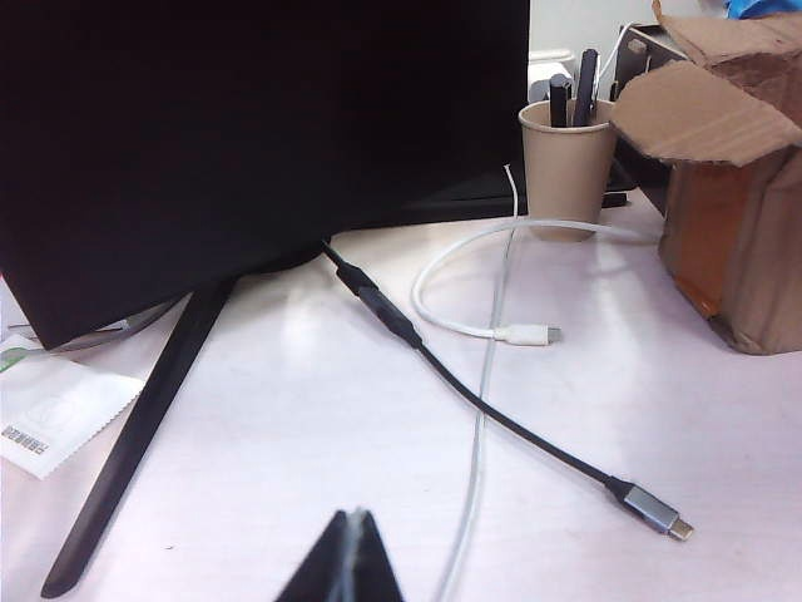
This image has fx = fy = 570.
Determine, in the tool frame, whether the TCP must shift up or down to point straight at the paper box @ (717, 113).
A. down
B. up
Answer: B
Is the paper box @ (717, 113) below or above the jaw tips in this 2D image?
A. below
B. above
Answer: B
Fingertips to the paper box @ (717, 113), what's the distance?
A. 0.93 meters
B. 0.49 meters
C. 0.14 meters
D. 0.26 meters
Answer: D
